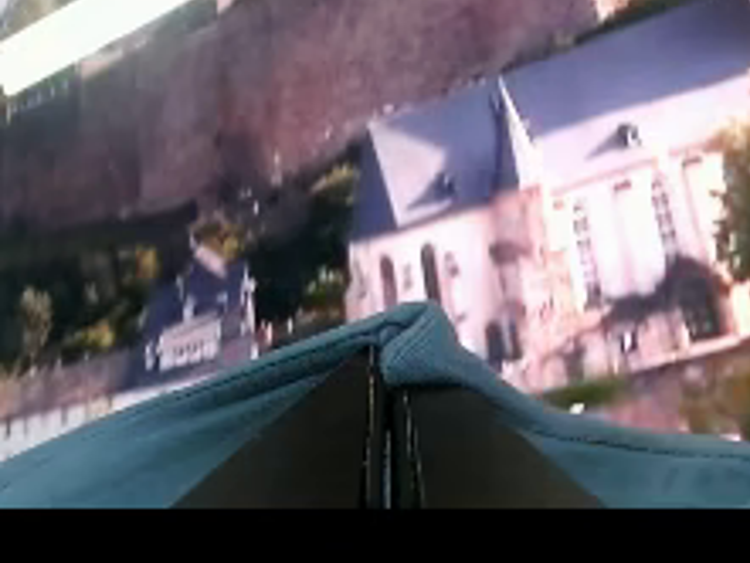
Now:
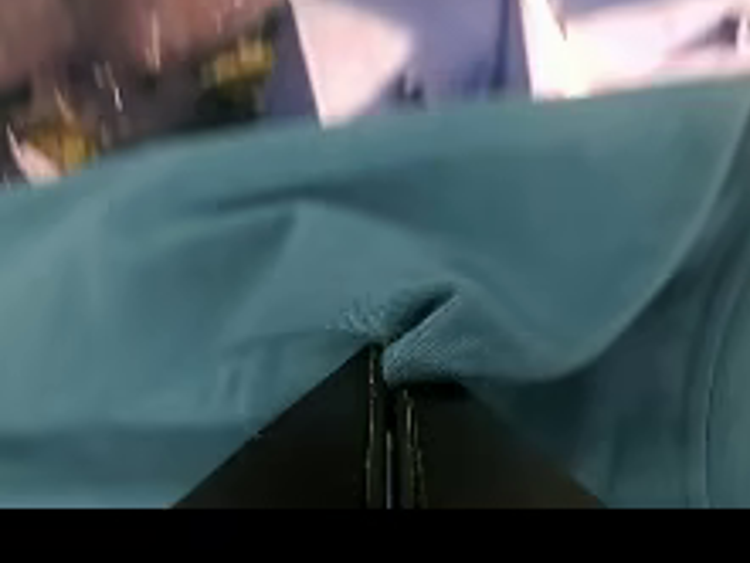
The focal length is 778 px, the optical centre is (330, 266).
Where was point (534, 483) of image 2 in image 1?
on the gripper
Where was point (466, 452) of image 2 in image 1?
on the gripper
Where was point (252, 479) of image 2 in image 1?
on the gripper
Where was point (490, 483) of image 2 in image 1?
on the gripper
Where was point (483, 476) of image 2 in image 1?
on the gripper
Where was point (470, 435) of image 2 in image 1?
on the gripper
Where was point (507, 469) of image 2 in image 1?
on the gripper
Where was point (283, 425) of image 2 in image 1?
on the gripper
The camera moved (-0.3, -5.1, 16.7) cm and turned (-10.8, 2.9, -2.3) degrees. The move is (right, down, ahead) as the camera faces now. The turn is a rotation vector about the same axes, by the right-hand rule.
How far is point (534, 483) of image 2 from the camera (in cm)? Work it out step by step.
Match in image 1: it moves with the camera, so can't triangulate
Depth ≈ 10.9 cm
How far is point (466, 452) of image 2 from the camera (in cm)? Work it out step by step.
Match in image 1: it moves with the camera, so can't triangulate
Depth ≈ 11.9 cm
